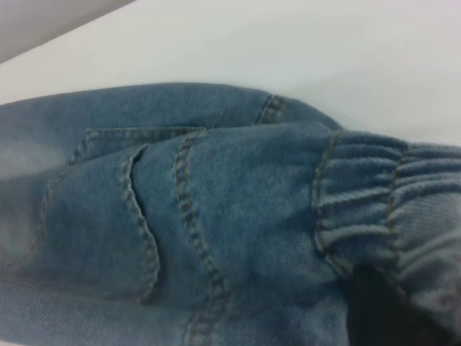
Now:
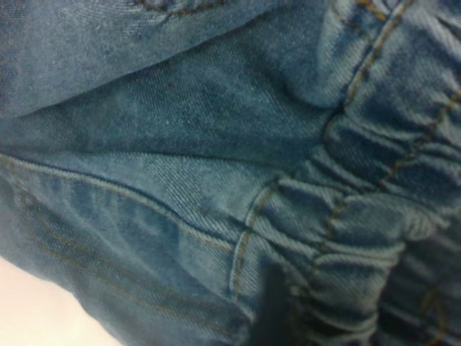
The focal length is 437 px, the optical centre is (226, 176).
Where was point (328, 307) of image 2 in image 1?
on the gripper
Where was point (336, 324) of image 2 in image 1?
on the gripper
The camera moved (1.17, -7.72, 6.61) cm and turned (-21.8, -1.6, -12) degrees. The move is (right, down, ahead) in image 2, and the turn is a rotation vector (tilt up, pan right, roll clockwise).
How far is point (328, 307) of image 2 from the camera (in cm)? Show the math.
In image 1: it moves with the camera, so can't triangulate
Estimated depth: about 9.9 cm
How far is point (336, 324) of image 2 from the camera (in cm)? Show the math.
In image 1: it moves with the camera, so can't triangulate
Estimated depth: about 9.2 cm
